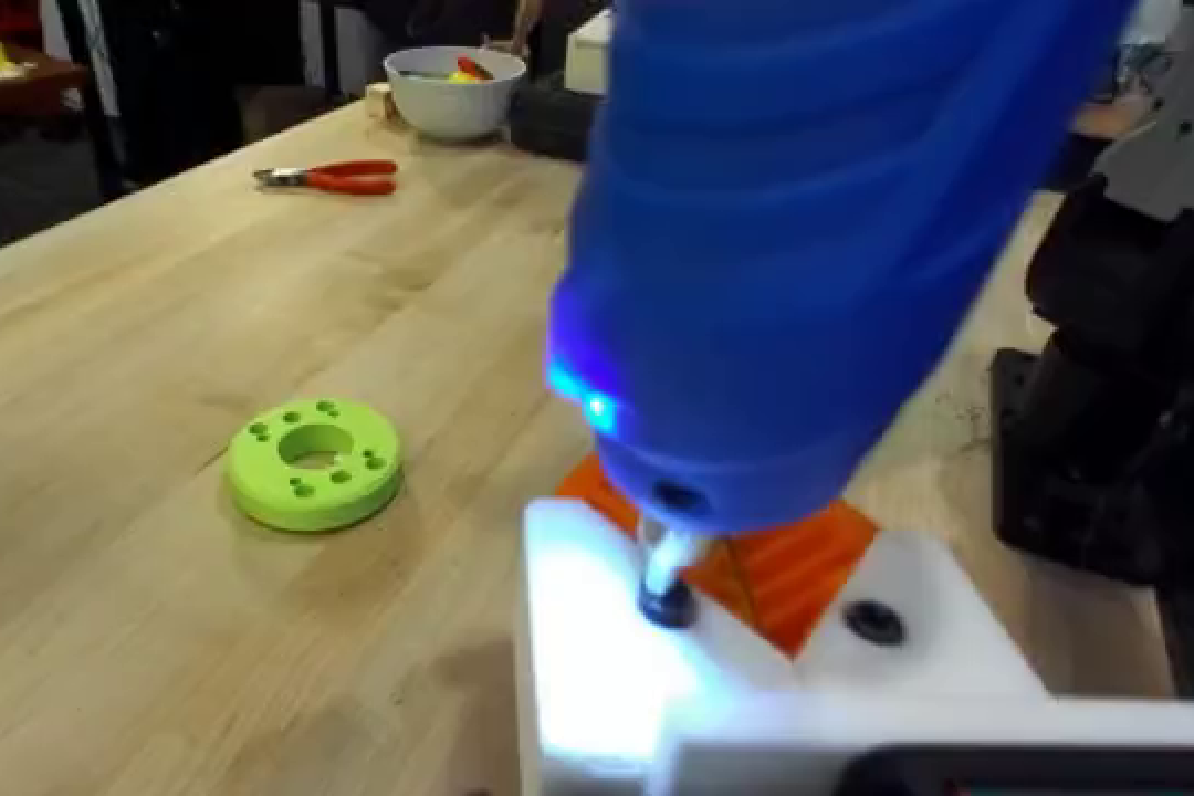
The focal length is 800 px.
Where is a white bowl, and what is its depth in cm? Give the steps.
Location: (456, 111)
Endpoints: (394, 93), (511, 93)
Size in pixels = 511 - 394 = 117 px
Actual size: about 12.1 cm
Distance from the camera = focal length * actual size / size in pixels = 800 * 12.1 / 117 = 82.7 cm
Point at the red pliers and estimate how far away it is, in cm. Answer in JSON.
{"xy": [343, 177], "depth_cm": 75.3}
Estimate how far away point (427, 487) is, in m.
0.421
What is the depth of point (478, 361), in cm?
52.0
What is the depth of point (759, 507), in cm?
10.4
